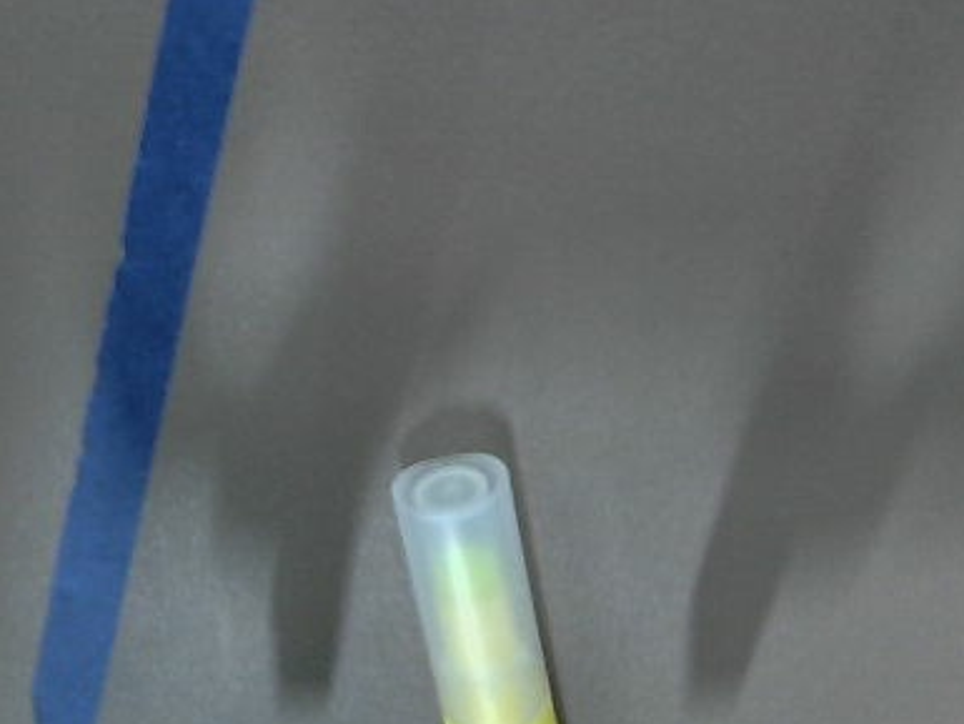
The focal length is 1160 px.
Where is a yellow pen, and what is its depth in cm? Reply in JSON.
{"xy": [487, 670], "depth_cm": 15.5}
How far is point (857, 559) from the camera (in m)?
0.164
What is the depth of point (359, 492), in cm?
16.1
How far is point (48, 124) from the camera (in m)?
0.144
